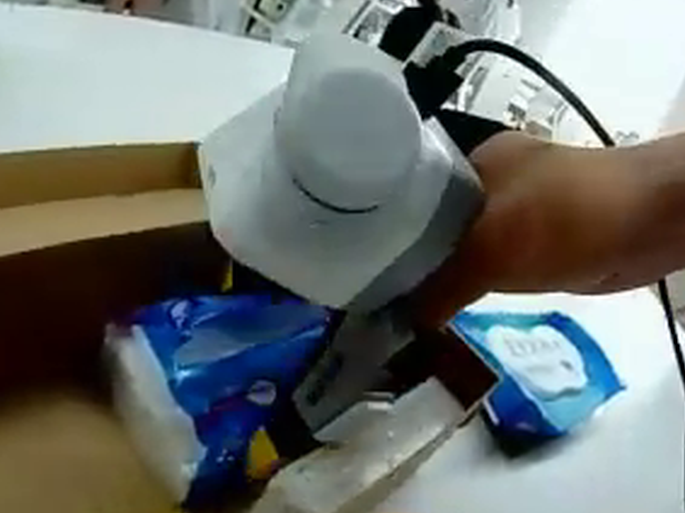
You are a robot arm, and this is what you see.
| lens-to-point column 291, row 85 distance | 12.2 cm |
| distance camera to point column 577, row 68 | 484.8 cm |
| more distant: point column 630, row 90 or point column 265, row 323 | Point column 630, row 90 |
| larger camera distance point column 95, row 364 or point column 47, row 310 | Point column 95, row 364 |
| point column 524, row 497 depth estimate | 30.8 cm |
